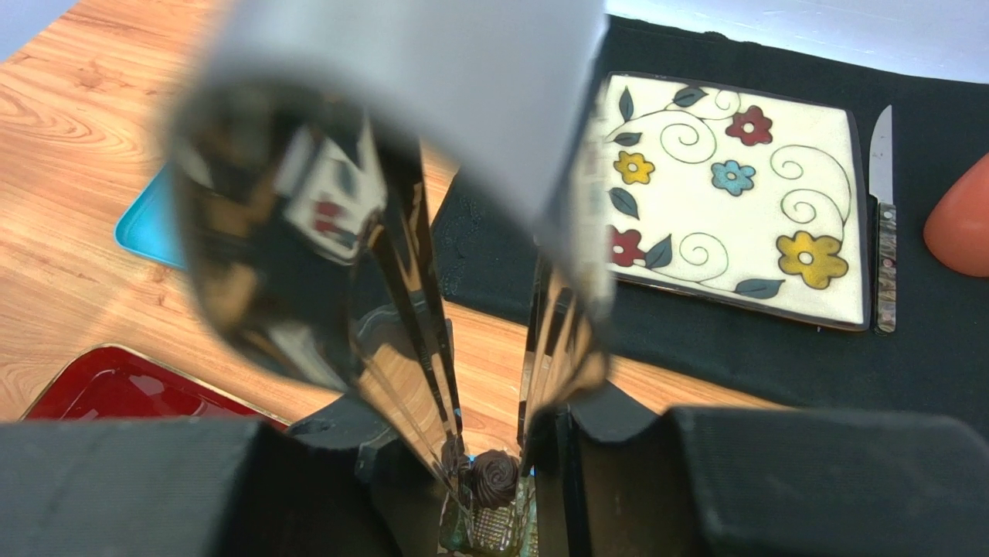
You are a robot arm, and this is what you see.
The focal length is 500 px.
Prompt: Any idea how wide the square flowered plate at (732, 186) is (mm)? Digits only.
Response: 198

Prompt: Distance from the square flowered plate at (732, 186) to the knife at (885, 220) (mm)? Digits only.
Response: 117

